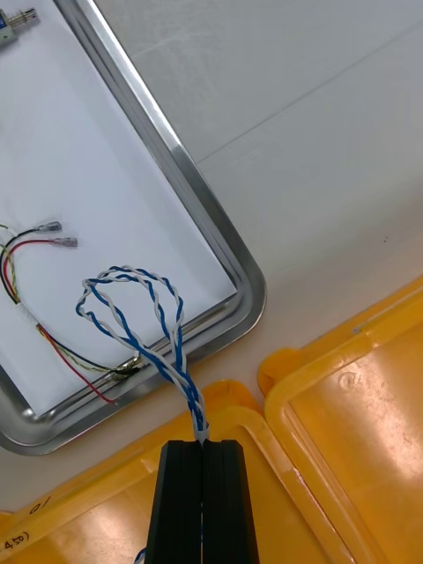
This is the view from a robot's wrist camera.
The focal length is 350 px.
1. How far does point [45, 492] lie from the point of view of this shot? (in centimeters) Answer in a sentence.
Measured from the camera, point [45, 492] is 32.4 centimeters away.
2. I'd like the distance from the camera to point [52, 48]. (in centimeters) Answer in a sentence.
Seen from the camera, point [52, 48] lies at a depth of 27.1 centimeters.
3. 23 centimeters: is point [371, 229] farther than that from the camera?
yes
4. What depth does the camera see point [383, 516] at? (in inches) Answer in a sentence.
The range from the camera to point [383, 516] is 13.2 inches.
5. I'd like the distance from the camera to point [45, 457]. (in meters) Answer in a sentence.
The depth of point [45, 457] is 0.320 meters.
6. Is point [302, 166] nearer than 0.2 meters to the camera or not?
no
